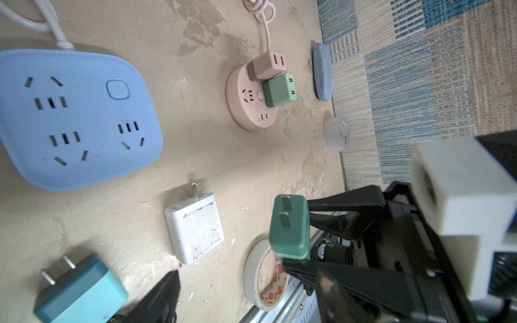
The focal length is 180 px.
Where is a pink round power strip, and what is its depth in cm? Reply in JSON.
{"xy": [252, 113], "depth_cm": 28.0}
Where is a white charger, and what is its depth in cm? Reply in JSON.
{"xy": [194, 225], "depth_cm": 19.7}
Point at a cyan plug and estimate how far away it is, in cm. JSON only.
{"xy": [87, 295], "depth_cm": 13.7}
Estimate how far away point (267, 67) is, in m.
0.257
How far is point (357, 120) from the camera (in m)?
0.625
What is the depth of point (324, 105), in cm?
56.6
